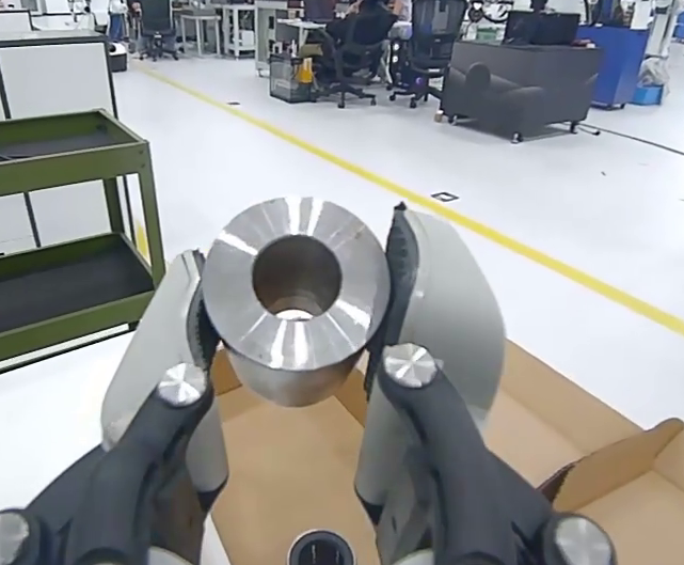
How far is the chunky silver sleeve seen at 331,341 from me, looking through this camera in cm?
The chunky silver sleeve seen at 331,341 sits 10.5 cm from the camera.

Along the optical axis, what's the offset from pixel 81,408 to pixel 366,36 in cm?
Relative to the camera, pixel 366,36 is deeper than pixel 81,408 by 369.5 cm.

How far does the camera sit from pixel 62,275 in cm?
In camera coordinates, pixel 62,275 has a depth of 116.8 cm.

